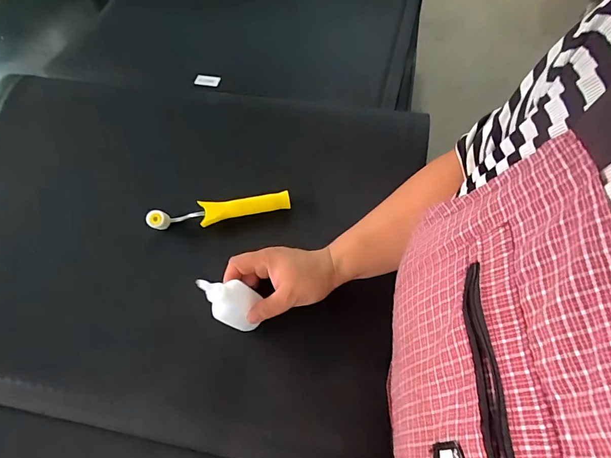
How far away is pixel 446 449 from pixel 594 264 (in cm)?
12.7

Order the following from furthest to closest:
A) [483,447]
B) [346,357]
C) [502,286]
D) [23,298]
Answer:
[23,298] → [346,357] → [502,286] → [483,447]

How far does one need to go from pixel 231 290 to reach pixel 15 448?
0.30m

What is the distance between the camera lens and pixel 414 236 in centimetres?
33.0

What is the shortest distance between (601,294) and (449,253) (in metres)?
0.11

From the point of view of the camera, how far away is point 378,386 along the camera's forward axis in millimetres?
420

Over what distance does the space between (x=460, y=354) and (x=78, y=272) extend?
492 millimetres

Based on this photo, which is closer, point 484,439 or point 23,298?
point 484,439

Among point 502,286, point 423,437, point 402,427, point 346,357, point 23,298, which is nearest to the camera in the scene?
point 502,286

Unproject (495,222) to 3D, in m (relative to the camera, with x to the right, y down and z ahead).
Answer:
(0.121, -0.004, 0.236)

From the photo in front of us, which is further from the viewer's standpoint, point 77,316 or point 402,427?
point 77,316

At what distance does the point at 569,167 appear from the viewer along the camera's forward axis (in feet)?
0.66

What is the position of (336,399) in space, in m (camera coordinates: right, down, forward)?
(0.034, 0.191, 0.420)

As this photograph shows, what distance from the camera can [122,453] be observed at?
406 mm

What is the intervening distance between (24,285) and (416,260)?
0.50 meters

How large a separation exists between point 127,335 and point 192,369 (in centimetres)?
9.7

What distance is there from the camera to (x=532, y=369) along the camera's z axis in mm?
183

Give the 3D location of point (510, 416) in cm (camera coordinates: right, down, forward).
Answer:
(10.1, 9.2, 18.4)

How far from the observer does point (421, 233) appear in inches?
12.66

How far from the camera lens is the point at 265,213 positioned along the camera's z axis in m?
0.57

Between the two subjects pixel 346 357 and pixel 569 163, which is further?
pixel 346 357

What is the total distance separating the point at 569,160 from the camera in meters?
0.20

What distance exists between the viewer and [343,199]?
0.59 m
